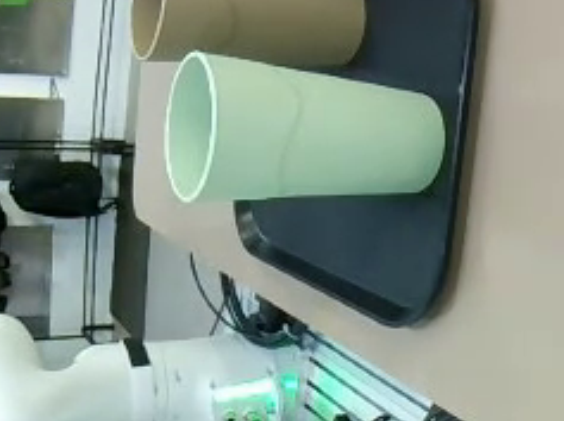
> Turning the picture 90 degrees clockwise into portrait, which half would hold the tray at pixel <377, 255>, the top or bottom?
bottom
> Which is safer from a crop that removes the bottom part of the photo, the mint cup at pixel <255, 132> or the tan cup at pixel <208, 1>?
the tan cup
